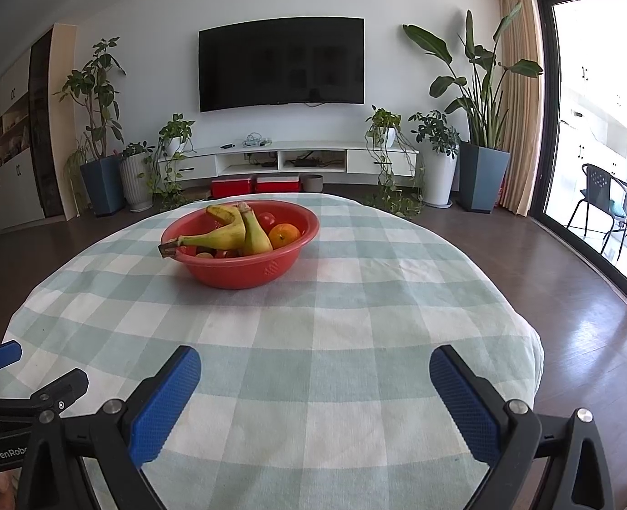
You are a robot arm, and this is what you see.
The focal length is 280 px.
For the point at (214,344) and the point at (280,140), which is farther from the camera? -> The point at (280,140)
In terms of distance to the camera, which is greater: the point at (506,127) or the point at (359,385)? -> The point at (506,127)
So how far away from us is the point at (413,160) in this picture? -> About 6.2 ft
